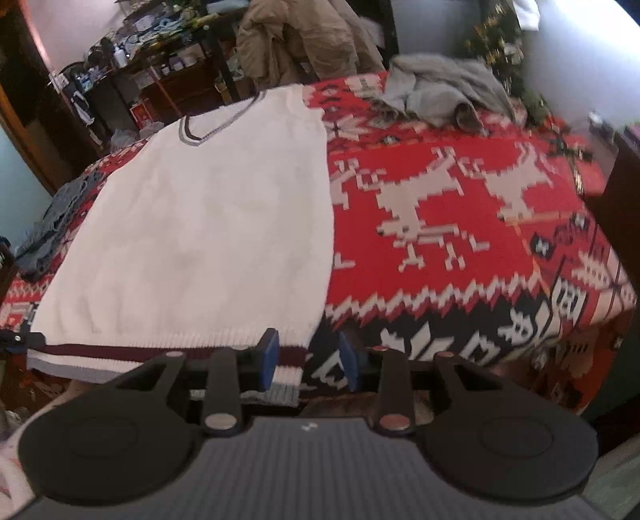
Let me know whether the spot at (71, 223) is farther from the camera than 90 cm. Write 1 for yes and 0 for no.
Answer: 0
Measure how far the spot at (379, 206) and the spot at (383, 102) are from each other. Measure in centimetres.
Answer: ~18.5 cm
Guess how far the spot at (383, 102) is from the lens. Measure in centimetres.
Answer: ~34.6 cm
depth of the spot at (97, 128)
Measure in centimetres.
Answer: ~167.3 cm
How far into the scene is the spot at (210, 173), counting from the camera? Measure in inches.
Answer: ~14.6 in
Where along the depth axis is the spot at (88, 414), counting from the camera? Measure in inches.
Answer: ~1.8 in
